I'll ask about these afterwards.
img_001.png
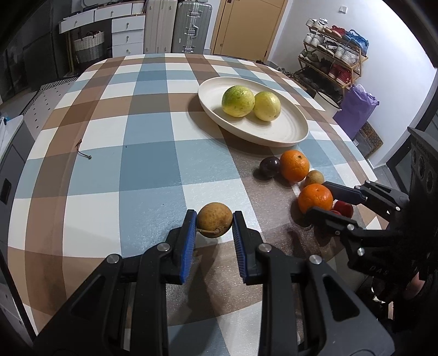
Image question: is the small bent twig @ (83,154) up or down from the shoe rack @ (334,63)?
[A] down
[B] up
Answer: A
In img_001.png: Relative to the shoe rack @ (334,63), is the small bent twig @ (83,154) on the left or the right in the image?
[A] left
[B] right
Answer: A
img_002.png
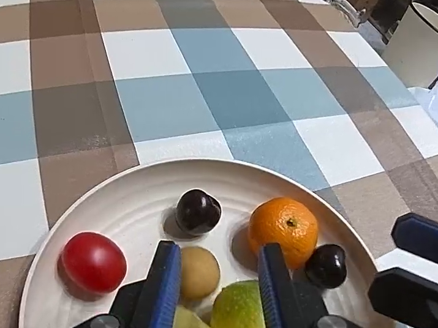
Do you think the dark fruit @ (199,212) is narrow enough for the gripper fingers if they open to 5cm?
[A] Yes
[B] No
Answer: A
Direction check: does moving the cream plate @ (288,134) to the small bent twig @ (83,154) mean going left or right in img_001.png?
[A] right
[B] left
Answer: B
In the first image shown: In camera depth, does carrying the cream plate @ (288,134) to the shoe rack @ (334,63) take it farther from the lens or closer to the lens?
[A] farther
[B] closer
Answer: A
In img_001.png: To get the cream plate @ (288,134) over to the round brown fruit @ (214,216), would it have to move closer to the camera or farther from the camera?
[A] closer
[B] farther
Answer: A
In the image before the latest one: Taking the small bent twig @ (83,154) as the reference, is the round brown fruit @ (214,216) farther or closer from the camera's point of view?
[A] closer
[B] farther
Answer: A
